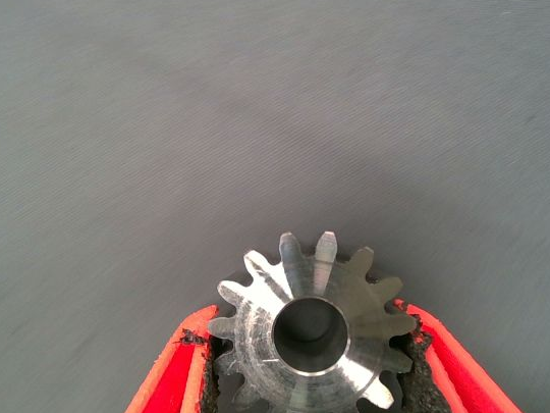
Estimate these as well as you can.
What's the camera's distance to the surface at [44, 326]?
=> The distance between the lens and the surface at [44, 326] is 3.9 inches.
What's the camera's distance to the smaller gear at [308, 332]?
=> The distance between the lens and the smaller gear at [308, 332] is 3.4 inches.
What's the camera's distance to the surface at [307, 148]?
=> The distance between the lens and the surface at [307, 148] is 4.1 inches.
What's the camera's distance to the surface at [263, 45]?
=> The distance between the lens and the surface at [263, 45] is 4.2 inches.
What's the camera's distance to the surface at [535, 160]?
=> The distance between the lens and the surface at [535, 160] is 4.0 inches.
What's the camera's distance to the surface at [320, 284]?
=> The distance between the lens and the surface at [320, 284] is 3.1 inches.
